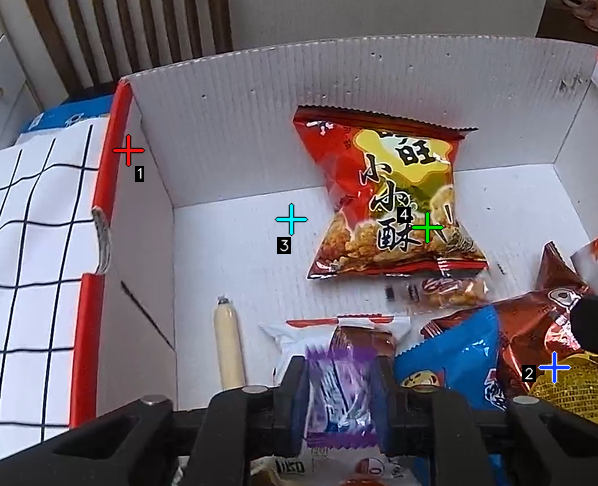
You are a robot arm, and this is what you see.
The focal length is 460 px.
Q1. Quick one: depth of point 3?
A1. 284 mm.

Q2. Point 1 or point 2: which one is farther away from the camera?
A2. Point 1.

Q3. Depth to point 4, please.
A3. 223 mm.

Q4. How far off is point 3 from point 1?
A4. 115 mm.

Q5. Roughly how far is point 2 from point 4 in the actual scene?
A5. 93 mm.

